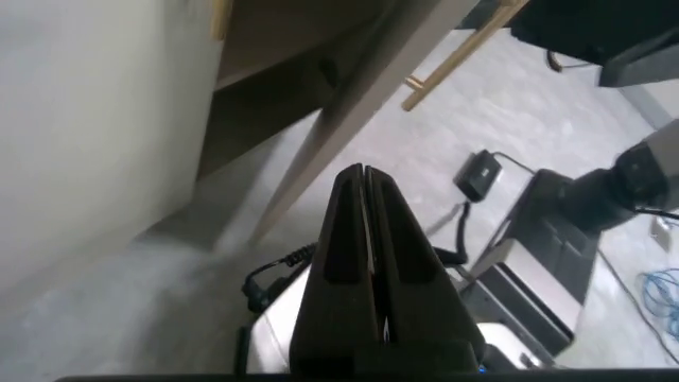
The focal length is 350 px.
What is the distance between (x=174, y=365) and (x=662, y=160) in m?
0.80

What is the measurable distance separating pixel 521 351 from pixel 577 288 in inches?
5.28

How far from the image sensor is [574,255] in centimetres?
51.3

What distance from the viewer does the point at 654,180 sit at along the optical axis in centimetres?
45.0

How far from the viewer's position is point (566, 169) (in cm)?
144.2

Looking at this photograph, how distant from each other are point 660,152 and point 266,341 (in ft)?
1.92

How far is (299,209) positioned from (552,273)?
508mm

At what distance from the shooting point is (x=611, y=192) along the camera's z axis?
0.50m

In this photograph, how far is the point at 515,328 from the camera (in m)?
0.45

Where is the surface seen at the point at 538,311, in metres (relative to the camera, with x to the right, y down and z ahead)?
(0.255, 0.149, 0.439)

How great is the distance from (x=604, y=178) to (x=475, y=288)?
0.846 feet

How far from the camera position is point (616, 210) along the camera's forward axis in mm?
497

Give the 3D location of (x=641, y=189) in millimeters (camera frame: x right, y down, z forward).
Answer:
(409, -7, 463)

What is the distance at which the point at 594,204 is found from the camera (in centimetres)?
51.4

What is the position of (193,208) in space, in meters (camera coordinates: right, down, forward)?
(-0.285, 0.027, 0.680)

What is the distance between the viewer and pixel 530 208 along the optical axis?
54.3cm

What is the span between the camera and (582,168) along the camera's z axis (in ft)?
4.99

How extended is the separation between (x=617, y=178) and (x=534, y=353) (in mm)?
277
